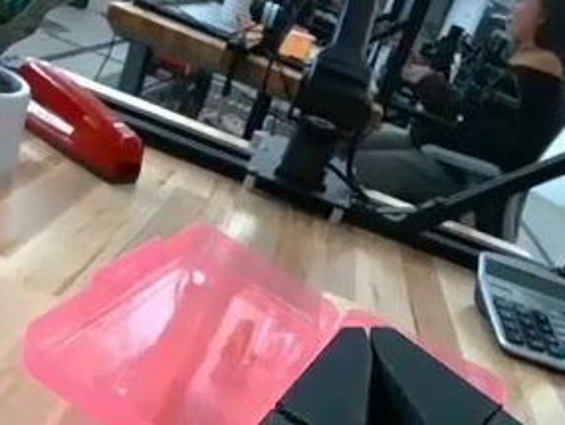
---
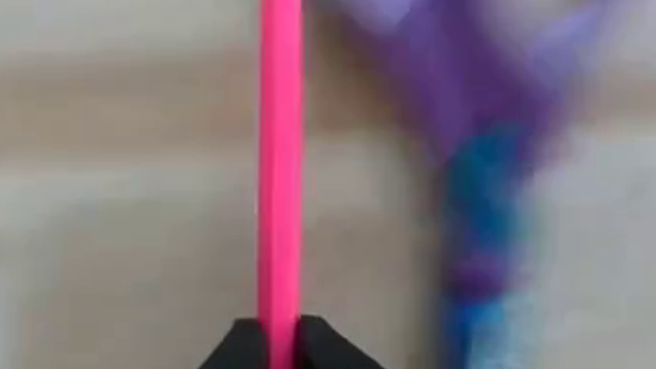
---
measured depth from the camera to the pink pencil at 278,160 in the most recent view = 4.0in
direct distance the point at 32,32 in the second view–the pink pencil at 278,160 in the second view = 3.2in
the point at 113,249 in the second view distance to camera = 5.4in
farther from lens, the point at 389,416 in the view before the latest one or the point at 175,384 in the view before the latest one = the point at 175,384 in the view before the latest one
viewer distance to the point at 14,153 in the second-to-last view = 22.0in
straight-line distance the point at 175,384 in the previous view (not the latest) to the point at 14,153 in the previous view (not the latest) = 11.2in
